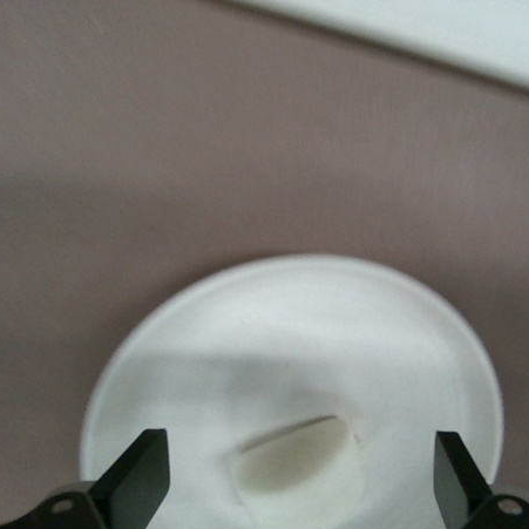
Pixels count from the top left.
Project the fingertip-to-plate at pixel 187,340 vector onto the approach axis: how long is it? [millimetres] 38 millimeters
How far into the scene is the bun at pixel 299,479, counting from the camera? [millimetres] 210 millimeters
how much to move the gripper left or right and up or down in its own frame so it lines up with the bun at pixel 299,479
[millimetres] left 4 millimeters / down 31 millimeters
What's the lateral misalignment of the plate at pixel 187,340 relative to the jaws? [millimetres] left 52 millimeters
